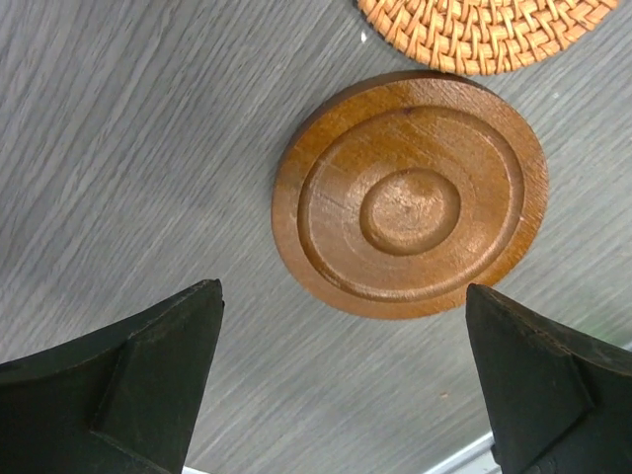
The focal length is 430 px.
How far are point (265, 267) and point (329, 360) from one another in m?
0.071

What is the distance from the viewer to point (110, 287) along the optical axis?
0.199 metres

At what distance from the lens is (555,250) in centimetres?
18.9

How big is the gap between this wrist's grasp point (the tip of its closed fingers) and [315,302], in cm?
5.9

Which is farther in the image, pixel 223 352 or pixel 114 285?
pixel 223 352

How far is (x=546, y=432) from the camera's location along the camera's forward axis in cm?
8.5

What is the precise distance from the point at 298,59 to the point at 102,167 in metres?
0.084

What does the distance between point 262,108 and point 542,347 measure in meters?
0.116

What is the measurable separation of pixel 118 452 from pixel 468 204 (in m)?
0.140

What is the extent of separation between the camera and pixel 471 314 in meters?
0.140

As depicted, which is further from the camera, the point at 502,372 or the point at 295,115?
the point at 295,115

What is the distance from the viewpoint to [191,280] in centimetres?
19.7

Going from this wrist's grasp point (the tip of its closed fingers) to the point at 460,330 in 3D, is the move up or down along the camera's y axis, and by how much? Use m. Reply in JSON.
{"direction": "down", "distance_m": 0.030}

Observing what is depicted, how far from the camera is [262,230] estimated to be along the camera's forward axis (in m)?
0.182

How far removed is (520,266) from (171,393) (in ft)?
0.524

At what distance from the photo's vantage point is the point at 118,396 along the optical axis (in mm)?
86

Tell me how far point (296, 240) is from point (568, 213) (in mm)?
119

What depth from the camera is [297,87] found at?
0.148 metres

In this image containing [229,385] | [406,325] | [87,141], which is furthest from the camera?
[229,385]

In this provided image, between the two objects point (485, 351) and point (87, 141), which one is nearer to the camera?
point (485, 351)

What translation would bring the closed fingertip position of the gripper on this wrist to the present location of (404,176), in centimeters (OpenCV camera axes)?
(2.4, -4.2, 1.2)

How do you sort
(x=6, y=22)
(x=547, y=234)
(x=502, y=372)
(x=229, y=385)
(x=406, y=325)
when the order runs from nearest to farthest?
(x=502, y=372)
(x=6, y=22)
(x=547, y=234)
(x=406, y=325)
(x=229, y=385)

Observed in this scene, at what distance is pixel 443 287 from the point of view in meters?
0.188

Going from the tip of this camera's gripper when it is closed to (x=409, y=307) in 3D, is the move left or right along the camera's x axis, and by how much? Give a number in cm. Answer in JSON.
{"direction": "right", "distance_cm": 3.3}

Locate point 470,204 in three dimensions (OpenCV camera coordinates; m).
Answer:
(0.062, -0.013, 0.167)

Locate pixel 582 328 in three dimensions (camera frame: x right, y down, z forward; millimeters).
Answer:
(145, 50, 220)

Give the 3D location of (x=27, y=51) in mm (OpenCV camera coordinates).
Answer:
(-91, -59, 143)
